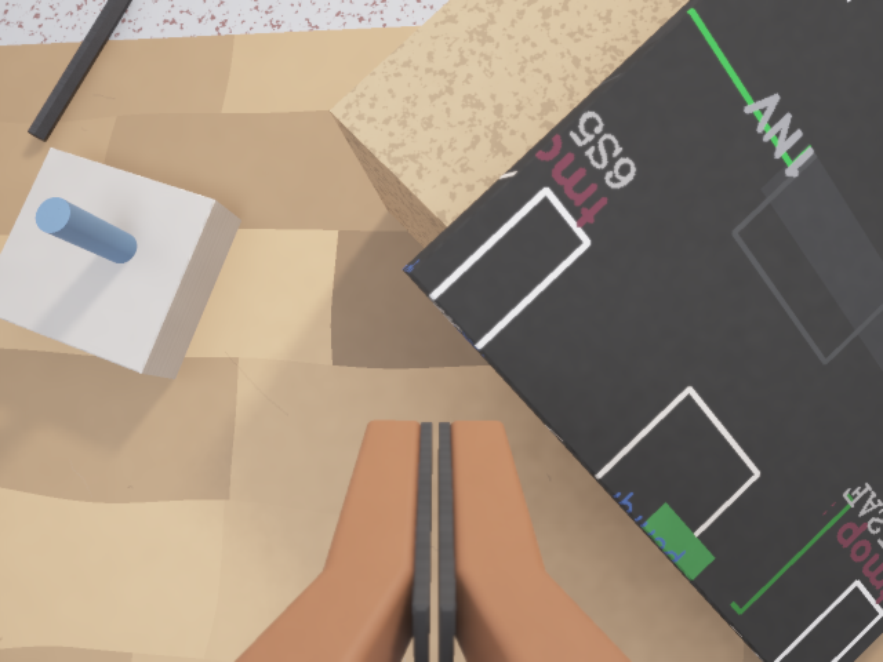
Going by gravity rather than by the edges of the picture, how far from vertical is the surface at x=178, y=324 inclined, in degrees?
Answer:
Around 0 degrees.
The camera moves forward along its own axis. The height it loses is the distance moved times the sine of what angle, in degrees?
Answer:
Around 77 degrees.
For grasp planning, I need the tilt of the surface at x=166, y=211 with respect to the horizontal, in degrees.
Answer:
Around 0 degrees.
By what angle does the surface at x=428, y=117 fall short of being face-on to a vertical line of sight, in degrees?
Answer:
Around 0 degrees.
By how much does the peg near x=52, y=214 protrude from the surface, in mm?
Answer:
Around 31 mm.
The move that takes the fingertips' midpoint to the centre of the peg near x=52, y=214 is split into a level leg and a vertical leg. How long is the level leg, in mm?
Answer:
Around 138 mm.
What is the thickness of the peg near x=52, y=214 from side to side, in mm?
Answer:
Around 11 mm.
